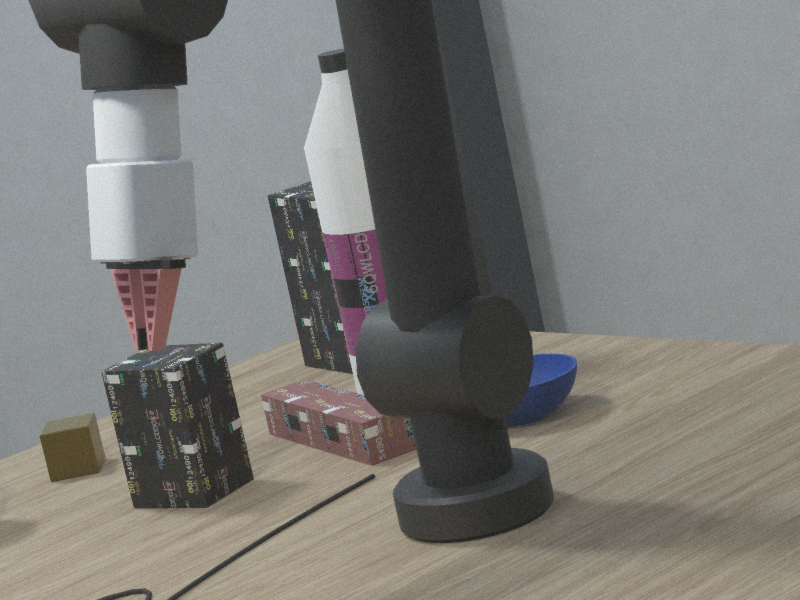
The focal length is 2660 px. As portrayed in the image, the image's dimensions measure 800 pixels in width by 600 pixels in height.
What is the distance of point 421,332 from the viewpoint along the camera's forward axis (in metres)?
1.935

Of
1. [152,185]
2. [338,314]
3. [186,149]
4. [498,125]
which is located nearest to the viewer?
[152,185]

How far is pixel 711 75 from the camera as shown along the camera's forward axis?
5098 millimetres

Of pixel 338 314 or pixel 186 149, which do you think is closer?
pixel 338 314

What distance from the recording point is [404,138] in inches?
75.14

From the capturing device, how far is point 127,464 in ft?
7.221

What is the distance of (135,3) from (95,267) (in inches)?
165.48

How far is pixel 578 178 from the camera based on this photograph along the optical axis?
17.322 ft

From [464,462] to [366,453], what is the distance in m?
0.248

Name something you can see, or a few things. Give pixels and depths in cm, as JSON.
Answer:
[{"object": "block", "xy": [72, 447], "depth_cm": 234.0}]

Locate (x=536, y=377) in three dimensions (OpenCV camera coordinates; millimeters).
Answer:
(117, 66, 2274)

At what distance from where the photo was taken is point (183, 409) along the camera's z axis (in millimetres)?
2151

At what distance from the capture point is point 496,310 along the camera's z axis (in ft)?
6.372

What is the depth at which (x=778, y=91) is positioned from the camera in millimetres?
5050

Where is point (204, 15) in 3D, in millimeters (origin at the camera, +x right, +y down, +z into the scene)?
(-126, -183, 1708)

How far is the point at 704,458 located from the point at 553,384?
0.202m

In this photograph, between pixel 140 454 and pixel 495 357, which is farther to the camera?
pixel 140 454

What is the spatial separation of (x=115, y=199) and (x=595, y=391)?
2.246 feet
